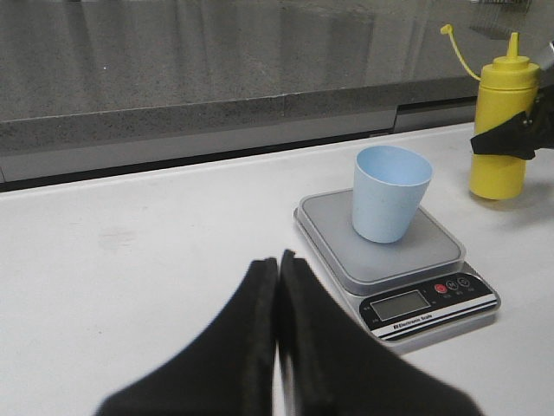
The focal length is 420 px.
### the depth at the surface at (96, 258)? A rough figure will do. Answer in a sentence.
The range from the camera to the surface at (96, 258) is 46 cm.

### Quick one: depth of the surface at (208, 323)? A rough figure will do. Answer in a sentence.
Seen from the camera, the surface at (208, 323) lies at a depth of 39 cm.

### Compute the depth of the surface at (181, 105) in camera coordinates. A rough figure will do. Answer in a sentence.
Relative to the camera, the surface at (181, 105) sits at a depth of 56 cm.

### The surface at (414, 104) or the surface at (368, 304), which one's closer? Answer in a sentence.
Of the surface at (368, 304) and the surface at (414, 104), the one in front from the camera's view is the surface at (368, 304).

### Depth estimate for the surface at (69, 297), please. A rough figure will do. Answer in a sentence.
Along the camera's viewing axis, the surface at (69, 297) is 41 cm out.

